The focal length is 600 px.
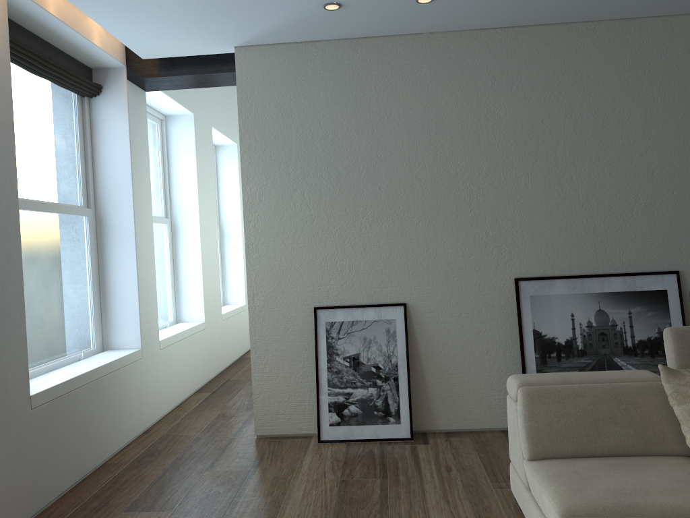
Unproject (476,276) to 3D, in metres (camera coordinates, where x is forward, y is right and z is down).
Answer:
(4.48, 0.99, 0.13)

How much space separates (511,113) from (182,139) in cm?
380

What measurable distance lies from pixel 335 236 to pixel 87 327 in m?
2.11

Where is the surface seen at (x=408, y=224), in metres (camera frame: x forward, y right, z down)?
(4.50, 0.48, -0.26)

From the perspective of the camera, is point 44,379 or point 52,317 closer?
point 44,379

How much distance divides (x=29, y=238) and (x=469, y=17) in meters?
3.38

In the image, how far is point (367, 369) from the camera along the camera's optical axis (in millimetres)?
4448

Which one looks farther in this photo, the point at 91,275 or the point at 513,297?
the point at 91,275

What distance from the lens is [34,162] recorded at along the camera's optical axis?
417cm

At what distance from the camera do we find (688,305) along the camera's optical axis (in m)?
4.39

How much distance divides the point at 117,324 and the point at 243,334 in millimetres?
3590

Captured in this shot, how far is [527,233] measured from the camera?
4448mm

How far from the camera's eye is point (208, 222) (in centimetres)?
703

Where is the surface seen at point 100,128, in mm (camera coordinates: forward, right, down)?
(4929, -2020, -1075)

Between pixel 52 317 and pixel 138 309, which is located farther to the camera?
pixel 138 309

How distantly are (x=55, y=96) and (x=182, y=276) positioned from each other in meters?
2.66

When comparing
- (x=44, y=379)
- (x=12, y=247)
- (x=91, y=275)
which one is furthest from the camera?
(x=91, y=275)

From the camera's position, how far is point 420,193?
14.7 ft

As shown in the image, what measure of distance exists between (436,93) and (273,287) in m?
1.91

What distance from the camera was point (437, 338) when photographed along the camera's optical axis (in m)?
4.51

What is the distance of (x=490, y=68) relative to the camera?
444 cm

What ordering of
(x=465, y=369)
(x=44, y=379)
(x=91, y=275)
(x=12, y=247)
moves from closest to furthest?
(x=12, y=247), (x=44, y=379), (x=465, y=369), (x=91, y=275)

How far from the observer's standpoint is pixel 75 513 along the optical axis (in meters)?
3.38
